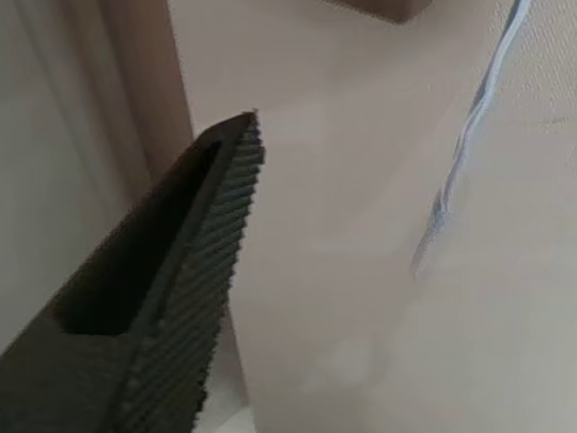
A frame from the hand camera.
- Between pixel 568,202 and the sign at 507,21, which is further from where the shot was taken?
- Pixel 568,202.
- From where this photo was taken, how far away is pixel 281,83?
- 31.0 cm.
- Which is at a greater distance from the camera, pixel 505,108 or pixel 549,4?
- Pixel 505,108.
